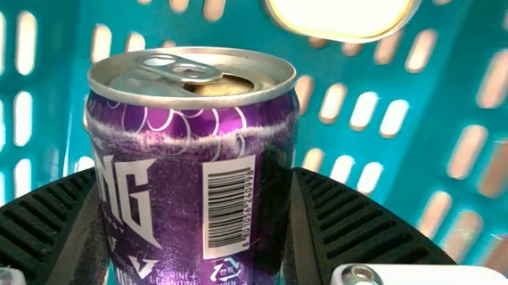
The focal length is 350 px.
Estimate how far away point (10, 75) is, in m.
0.138
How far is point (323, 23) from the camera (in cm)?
12.8
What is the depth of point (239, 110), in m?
0.078
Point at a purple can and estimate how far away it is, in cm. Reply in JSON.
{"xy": [183, 169], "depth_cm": 7.9}
